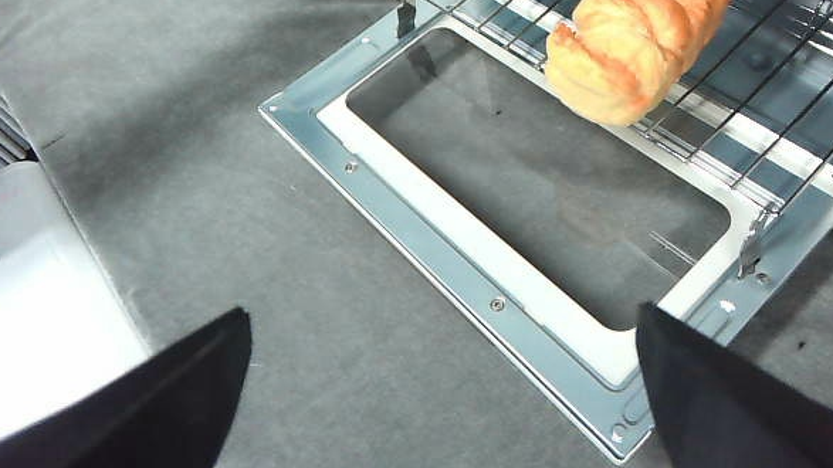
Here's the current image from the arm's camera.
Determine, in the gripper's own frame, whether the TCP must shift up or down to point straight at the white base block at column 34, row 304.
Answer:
down
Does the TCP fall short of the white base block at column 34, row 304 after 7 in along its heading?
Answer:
yes
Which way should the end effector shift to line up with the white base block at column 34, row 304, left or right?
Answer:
left
